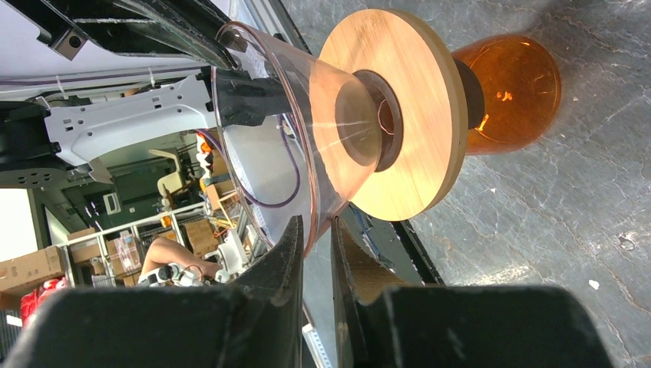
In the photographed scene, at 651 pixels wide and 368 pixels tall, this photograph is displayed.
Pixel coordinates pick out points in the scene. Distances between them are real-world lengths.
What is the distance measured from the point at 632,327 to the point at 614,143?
0.430ft

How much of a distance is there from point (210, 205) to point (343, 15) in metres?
3.34

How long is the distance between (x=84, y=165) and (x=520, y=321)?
0.60 m

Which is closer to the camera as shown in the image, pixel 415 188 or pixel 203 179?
pixel 415 188

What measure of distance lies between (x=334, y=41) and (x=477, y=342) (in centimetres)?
19.7

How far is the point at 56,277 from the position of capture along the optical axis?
115.11 inches

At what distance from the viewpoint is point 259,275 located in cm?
8.3

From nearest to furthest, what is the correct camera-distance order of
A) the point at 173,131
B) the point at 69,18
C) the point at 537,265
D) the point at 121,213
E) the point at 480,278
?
the point at 69,18 < the point at 537,265 < the point at 480,278 < the point at 173,131 < the point at 121,213

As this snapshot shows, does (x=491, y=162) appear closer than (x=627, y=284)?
No

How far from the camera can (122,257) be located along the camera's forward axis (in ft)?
10.62

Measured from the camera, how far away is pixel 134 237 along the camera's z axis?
3.40 m

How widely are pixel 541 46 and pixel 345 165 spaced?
179 millimetres

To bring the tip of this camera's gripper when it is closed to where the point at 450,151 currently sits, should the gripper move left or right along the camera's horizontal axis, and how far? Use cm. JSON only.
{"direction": "right", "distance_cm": 5.9}

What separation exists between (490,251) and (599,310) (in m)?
0.09

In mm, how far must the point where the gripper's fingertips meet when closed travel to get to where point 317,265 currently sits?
545

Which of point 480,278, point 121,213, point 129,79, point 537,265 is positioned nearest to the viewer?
point 537,265

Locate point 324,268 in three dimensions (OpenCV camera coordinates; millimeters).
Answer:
(0, 165, 649)

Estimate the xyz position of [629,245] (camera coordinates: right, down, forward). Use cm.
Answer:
(20.3, 4.0, 21.8)

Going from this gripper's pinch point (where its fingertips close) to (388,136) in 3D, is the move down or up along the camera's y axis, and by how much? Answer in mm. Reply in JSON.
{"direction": "up", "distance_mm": 44}

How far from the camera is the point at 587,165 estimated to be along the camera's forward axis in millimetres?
226

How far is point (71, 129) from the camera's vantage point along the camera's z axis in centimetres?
40.4

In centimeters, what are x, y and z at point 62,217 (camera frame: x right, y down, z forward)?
(-352.3, 43.9, 440.9)

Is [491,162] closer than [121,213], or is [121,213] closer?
[491,162]

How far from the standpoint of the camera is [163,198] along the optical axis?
4563 millimetres

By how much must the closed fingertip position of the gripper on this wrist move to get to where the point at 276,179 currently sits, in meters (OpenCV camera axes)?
(-0.026, -0.021, 0.045)

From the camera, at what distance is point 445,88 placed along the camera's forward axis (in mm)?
142

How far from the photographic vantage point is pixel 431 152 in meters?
0.16
